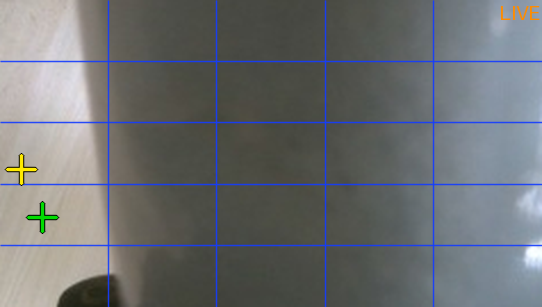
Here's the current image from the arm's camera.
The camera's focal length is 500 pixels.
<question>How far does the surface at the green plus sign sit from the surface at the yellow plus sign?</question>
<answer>Roughly 2 inches.</answer>
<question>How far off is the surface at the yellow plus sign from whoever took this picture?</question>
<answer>Roughly 10 inches.</answer>
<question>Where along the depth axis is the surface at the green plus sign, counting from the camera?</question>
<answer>Roughly 11 inches.</answer>
